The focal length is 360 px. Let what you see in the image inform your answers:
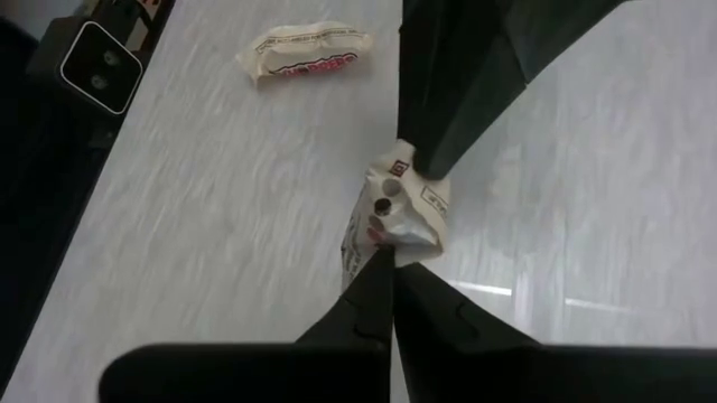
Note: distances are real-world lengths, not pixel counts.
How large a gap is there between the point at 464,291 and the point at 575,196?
7.3 cm

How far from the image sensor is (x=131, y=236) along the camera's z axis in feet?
0.680

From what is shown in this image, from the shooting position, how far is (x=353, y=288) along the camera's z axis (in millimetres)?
79

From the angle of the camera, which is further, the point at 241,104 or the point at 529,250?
the point at 241,104

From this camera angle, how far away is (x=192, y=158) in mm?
219

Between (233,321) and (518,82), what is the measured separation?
6.52 inches

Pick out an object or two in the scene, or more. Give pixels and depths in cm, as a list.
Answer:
- pale cream twisted candy (400, 209): 9.0 cm

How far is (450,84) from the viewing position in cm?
8.4

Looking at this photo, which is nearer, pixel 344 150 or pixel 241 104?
pixel 344 150

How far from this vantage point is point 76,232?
0.214 metres

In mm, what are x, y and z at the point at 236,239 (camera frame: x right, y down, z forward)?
(-67, 19, 198)

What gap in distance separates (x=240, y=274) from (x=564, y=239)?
163 millimetres

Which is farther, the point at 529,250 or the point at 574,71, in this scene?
the point at 574,71

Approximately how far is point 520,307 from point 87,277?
0.754 feet

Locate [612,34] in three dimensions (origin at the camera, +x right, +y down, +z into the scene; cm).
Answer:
(14.4, -9.7, 20.6)

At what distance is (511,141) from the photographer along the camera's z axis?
193 millimetres

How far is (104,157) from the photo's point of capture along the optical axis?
0.232m

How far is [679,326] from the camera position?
15.5 centimetres
